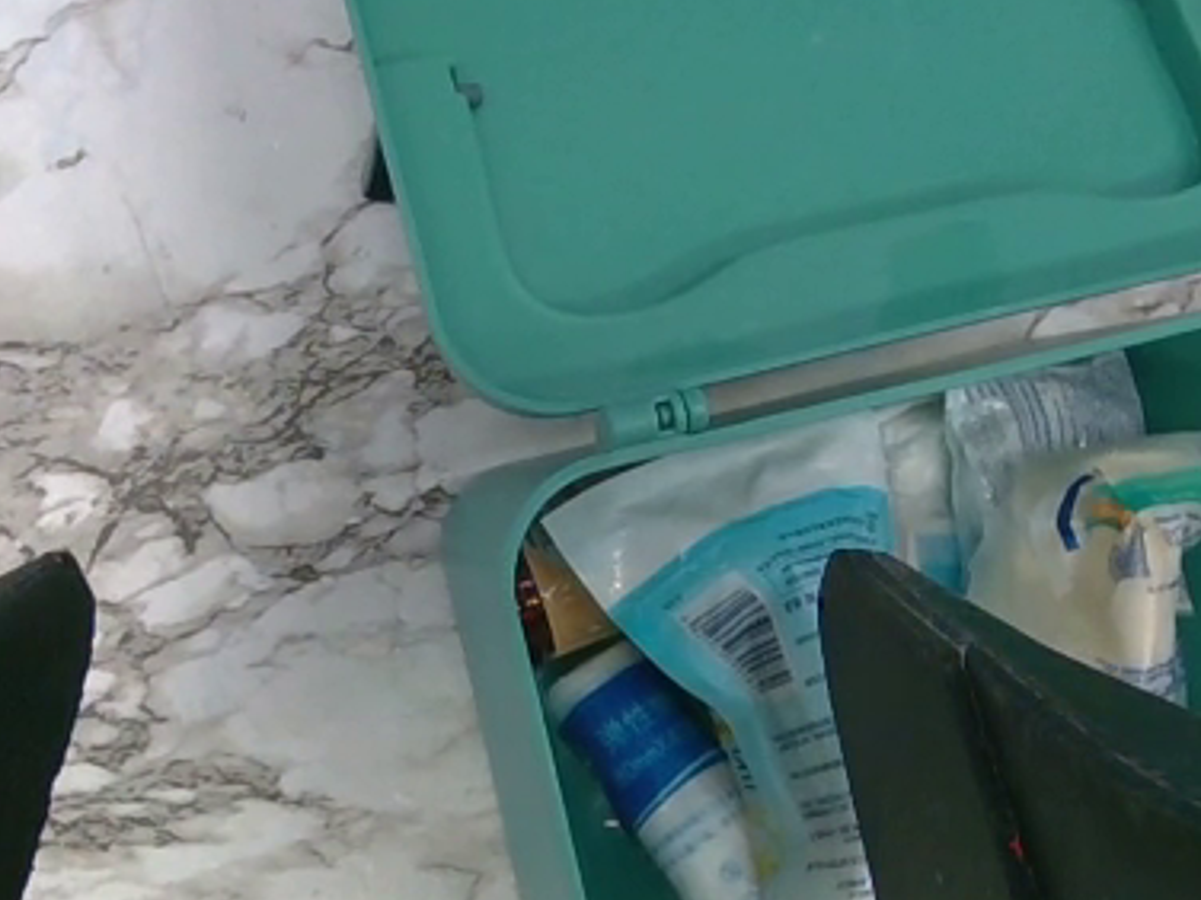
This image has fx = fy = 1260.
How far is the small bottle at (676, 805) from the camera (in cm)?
31.8
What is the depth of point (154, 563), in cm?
33.7
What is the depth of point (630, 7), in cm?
28.3
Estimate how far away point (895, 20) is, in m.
0.293
